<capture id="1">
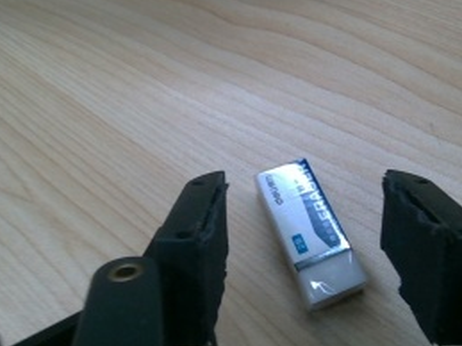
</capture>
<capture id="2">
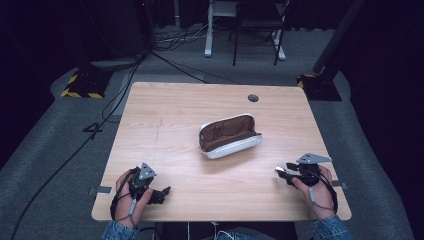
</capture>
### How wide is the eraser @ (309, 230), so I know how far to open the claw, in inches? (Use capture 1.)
0.7 inches

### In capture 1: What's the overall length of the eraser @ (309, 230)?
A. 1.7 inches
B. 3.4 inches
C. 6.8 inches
A.

